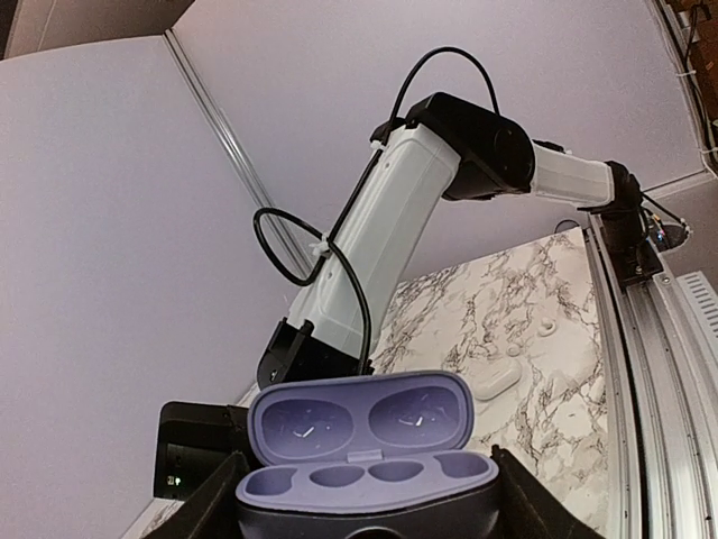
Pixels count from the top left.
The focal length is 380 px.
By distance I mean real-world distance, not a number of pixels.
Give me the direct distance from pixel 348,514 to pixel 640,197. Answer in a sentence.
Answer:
I'd say 55.2 cm.
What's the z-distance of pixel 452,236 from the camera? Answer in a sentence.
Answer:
I'd say 84.2 cm.
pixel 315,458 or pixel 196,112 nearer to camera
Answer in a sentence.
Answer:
Pixel 315,458 is closer.
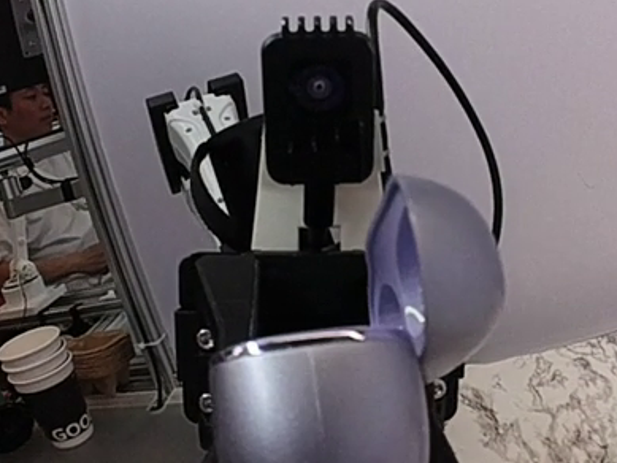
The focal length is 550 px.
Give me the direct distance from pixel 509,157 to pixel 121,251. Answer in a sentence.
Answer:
I'd say 49.5 cm.
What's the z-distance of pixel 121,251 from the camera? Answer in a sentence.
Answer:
I'd say 68.3 cm.
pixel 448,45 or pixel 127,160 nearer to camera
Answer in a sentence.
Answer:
Pixel 448,45 is closer.
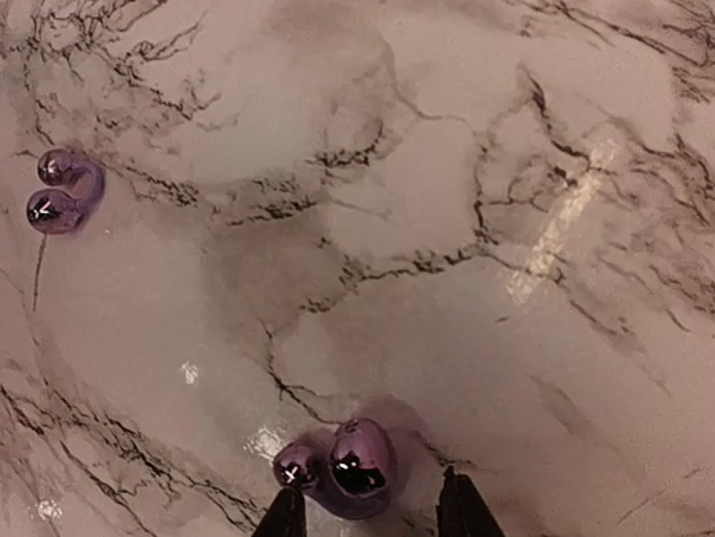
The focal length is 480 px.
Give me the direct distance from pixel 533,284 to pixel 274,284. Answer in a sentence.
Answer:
I'd say 6.3 cm.
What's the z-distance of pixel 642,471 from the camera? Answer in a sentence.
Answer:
I'd say 9.2 cm.
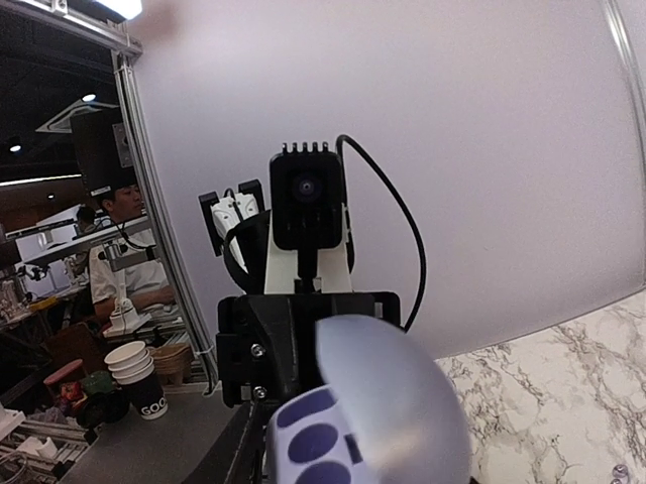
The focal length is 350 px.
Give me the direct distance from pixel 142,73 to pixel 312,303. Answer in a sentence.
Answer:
I'd say 66.5 cm.
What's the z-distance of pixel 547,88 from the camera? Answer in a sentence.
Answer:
I'd say 51.9 cm.
